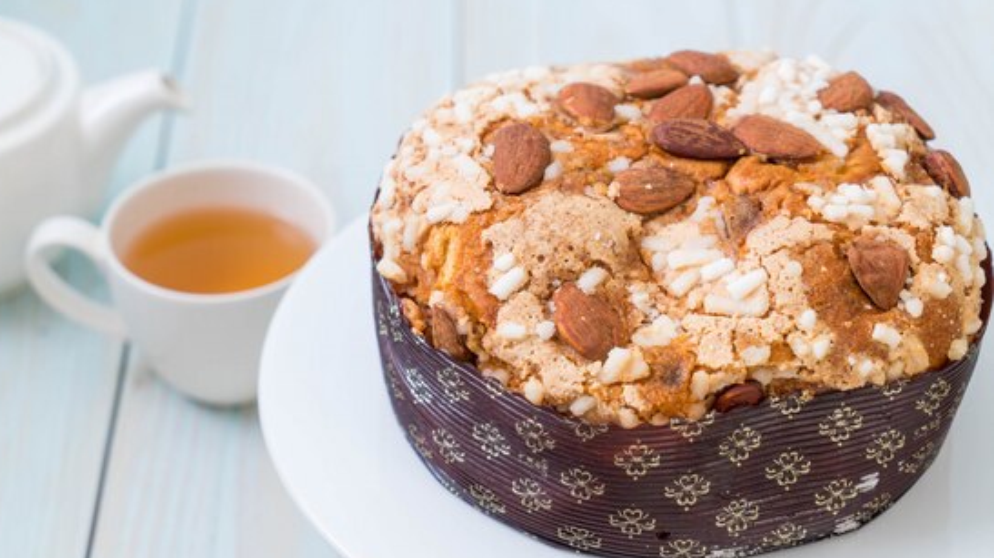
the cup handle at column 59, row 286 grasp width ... 2.8 cm
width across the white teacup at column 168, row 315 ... 7.8 cm
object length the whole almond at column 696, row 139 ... 2.6 cm
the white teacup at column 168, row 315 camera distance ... 74.5 cm
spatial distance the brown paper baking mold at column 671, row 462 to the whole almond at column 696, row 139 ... 9.3 cm
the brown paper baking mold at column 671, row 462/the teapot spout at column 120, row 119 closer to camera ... The brown paper baking mold
